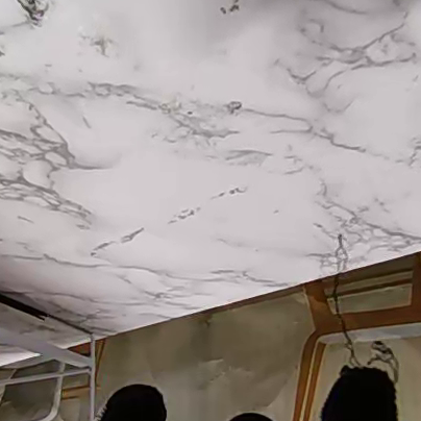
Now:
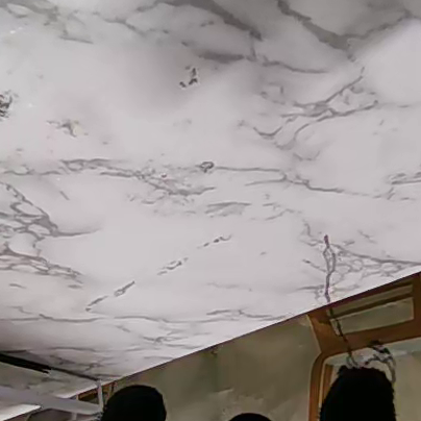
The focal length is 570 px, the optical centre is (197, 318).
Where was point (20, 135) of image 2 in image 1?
[51, 49]
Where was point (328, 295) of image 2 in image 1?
[334, 265]
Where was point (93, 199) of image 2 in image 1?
[114, 131]
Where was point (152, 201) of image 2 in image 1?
[174, 140]
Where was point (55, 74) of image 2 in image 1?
out of view
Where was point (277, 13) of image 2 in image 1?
out of view
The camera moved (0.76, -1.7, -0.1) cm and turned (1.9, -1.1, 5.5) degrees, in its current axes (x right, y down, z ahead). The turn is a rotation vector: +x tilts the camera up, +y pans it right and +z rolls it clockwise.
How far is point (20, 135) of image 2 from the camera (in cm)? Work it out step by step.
In image 1: (51, 49)
Lens distortion: small
Without the rotation = (51, 49) rotated by (-1.9, 1.1, -5.5) degrees = (41, 87)
Shift in y = 87 - 135 = -48 px
Pixels from centre = 87 - 318 = -231 px
Depth = (focal length × move down - pixels from centre × move ahead) / shift = (570 × (-1.7) - (-231) × (-0.1)) / (-48) = (-969 - 23.1) / (-48) = -992.1 / (-48) = 20.7 cm
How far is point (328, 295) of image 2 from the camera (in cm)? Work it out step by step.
In image 1: (334, 265)
Lens distortion: small
Without the rotation = (334, 265) rotated by (-1.9, 1.1, -5.5) degrees = (340, 270)
Shift in y = 270 - 295 = -25 px
Pixels from centre = 270 - 318 = -48 px
Depth = (focal length × move down - pixels from centre × move ahead) / shift = (570 × (-1.7) - (-48) × (-0.1)) / (-25) = (-969 - 4.8) / (-25) = -973.8 / (-25) = 39.0 cm
